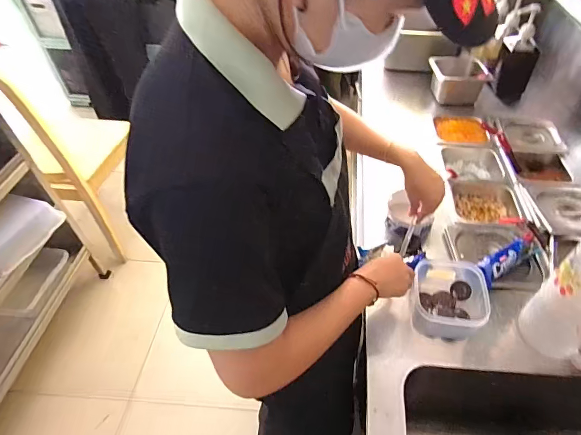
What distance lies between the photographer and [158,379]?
1.457 m

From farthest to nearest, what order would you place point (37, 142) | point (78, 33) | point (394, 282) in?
point (78, 33)
point (37, 142)
point (394, 282)

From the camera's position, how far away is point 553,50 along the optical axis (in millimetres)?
1267

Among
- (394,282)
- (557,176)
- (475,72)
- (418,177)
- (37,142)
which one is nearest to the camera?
(394,282)

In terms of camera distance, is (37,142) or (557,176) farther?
(37,142)

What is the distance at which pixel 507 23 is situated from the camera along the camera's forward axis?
1171 millimetres

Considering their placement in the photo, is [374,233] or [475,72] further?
[475,72]

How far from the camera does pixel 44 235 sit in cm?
134.0

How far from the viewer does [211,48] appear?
1.083 ft

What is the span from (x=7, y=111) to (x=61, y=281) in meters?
0.615

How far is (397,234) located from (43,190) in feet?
3.973

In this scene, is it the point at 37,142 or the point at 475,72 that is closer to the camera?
the point at 475,72

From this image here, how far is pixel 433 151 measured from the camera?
1.006m

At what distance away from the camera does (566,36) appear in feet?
3.971

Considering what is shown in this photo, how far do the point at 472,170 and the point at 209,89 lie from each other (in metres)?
0.933

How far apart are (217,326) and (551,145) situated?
1.115m

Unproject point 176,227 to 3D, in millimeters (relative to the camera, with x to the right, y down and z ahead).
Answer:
(-104, 10, 360)

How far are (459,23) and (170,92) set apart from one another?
243 millimetres

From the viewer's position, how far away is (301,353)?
48.6cm

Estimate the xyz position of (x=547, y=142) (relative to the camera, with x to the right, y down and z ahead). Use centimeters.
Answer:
(76.6, -22.2, 104.9)

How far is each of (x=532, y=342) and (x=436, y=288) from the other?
186mm

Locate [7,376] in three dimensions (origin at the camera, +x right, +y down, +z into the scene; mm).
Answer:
(-891, 509, 1283)

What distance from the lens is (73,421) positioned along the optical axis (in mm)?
1331
